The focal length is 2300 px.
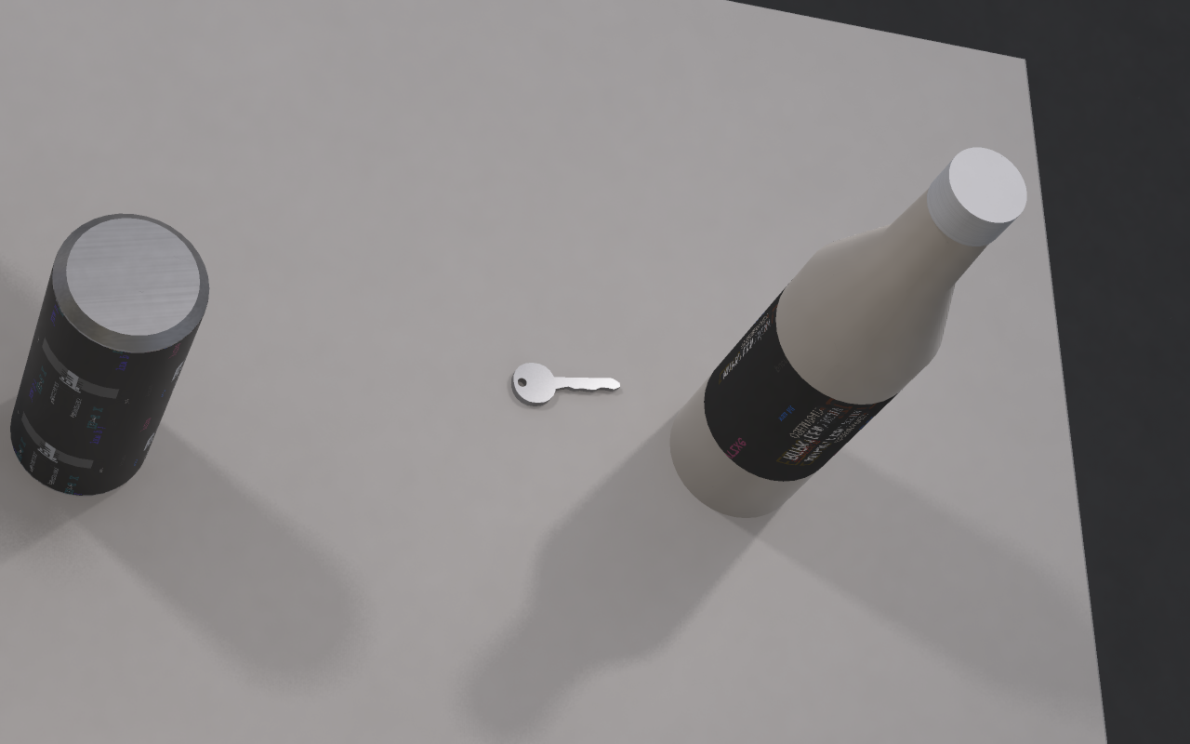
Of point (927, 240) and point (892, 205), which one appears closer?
point (927, 240)

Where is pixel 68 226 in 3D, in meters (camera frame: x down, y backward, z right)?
(-0.059, -0.929, -0.213)

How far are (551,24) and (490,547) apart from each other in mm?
264

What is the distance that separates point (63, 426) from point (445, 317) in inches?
7.72

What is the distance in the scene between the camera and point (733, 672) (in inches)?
37.04

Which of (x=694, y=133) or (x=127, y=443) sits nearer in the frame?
(x=127, y=443)

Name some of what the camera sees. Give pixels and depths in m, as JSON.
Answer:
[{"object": "bottle", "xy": [839, 342], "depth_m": 0.851}]

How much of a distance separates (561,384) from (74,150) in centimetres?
22.3

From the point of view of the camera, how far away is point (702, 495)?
96.7 cm

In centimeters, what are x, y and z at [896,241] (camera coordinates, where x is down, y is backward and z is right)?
(-4.7, -82.2, 10.8)

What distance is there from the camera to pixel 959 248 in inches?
31.63

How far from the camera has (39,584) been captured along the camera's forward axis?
2.822 feet

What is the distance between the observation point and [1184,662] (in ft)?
6.20

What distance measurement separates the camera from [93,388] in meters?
0.80

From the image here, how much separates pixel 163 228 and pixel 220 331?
145mm

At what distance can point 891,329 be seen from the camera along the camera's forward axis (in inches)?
33.12

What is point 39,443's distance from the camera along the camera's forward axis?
848mm

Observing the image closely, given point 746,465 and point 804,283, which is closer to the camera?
point 804,283
